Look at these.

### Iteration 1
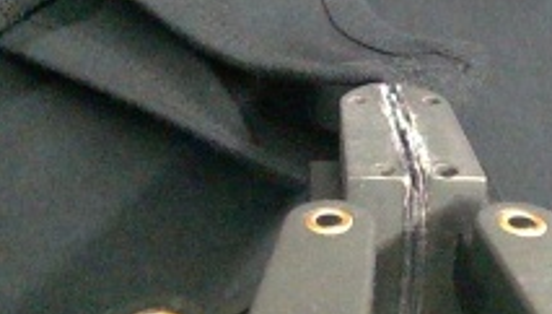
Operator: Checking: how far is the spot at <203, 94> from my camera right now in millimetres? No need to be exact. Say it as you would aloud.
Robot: one hundred forty-four millimetres
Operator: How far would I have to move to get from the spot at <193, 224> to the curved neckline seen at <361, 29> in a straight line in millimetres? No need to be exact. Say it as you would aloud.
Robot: seventy-seven millimetres
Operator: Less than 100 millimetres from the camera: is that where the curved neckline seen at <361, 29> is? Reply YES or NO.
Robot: NO

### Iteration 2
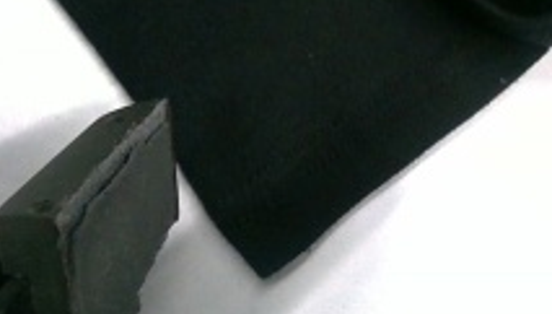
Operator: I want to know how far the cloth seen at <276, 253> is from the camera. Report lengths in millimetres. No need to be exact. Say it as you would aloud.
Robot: one hundred twenty-six millimetres
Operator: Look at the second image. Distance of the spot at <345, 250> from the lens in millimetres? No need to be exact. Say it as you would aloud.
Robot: one hundred thirty-four millimetres

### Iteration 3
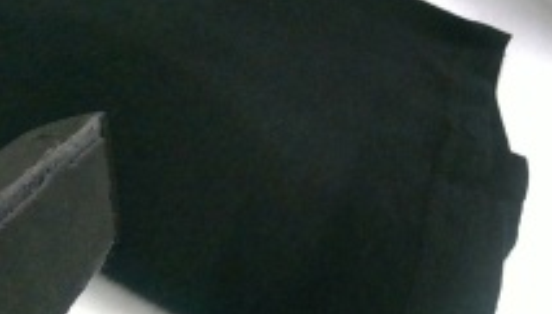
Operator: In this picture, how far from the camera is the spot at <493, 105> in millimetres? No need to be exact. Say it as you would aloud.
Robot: two hundred forty-five millimetres
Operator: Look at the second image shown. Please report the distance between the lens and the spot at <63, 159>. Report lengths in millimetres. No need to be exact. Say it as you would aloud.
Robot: seventy-four millimetres
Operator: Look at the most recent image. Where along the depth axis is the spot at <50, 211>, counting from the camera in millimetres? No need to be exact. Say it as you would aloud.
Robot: seventy-eight millimetres
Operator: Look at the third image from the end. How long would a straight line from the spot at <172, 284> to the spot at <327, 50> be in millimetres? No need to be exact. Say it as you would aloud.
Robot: seventy-seven millimetres
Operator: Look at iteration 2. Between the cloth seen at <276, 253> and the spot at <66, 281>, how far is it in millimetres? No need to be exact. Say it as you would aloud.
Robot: sixty-five millimetres
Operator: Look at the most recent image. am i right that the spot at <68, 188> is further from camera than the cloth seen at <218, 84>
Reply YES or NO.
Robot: NO
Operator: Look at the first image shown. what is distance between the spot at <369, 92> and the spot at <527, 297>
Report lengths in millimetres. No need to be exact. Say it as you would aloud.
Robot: sixty-five millimetres
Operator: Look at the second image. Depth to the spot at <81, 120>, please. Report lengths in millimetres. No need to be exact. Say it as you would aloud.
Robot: one hundred eighteen millimetres
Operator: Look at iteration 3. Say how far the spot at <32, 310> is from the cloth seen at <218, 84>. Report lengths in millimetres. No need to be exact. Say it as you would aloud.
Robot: one hundred twenty-five millimetres
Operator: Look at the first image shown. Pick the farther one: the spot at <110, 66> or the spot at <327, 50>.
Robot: the spot at <327, 50>
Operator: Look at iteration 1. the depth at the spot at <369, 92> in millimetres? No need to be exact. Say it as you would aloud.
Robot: one hundred sixteen millimetres
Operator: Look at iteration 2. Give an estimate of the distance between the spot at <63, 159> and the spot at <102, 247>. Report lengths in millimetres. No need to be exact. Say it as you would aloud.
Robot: twelve millimetres
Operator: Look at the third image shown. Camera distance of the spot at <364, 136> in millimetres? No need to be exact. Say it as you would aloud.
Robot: two hundred ten millimetres
